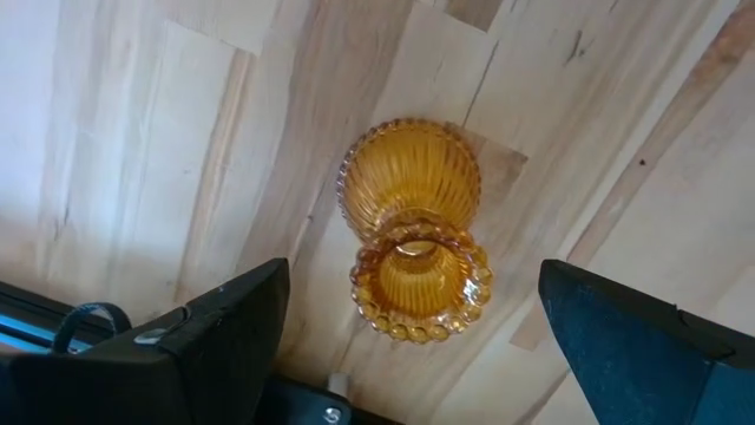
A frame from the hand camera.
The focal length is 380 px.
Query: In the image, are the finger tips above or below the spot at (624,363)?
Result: Above.
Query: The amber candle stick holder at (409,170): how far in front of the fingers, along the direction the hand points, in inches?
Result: Roughly 1.9 inches.
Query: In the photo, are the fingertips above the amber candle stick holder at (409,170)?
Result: No.
